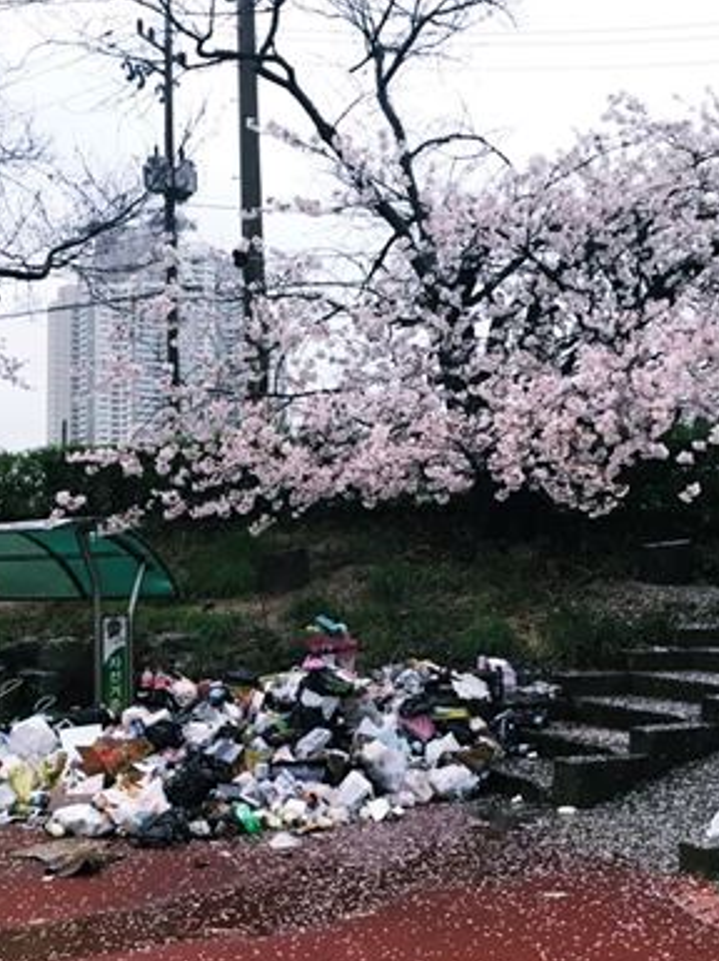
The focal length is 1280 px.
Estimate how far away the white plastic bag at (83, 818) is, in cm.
710.9
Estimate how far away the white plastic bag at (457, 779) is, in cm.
794.5
